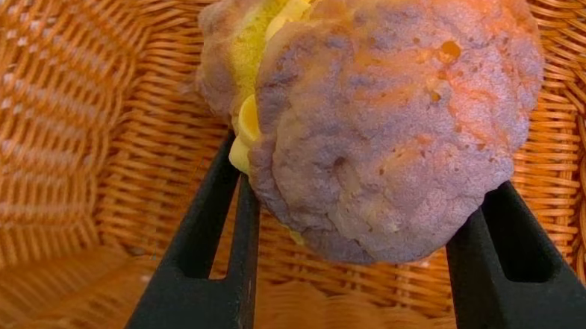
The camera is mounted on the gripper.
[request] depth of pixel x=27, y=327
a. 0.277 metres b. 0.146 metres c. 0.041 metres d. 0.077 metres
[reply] b.
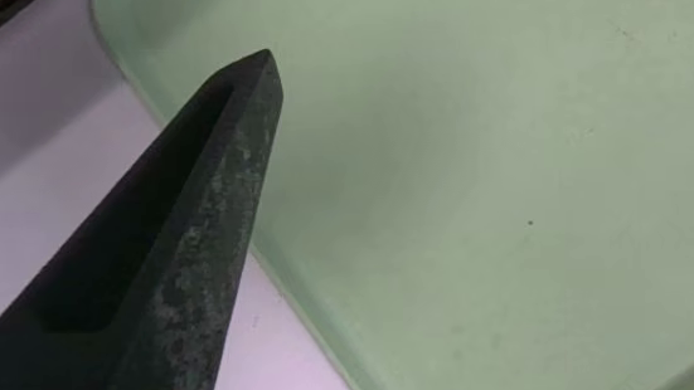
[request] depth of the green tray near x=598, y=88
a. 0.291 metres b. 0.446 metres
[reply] a.
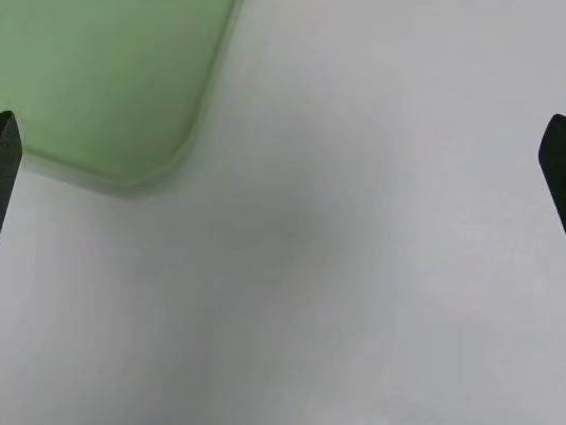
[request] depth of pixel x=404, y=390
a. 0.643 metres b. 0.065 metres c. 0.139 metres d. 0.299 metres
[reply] d.
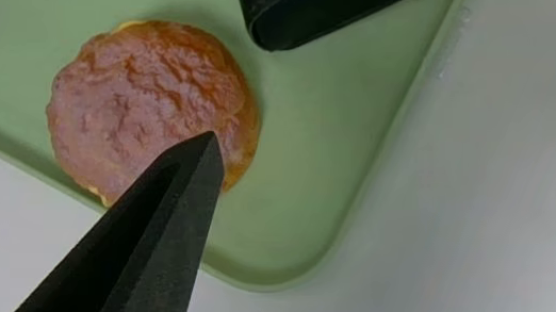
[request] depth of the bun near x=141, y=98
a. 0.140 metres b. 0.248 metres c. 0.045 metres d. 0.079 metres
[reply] b.
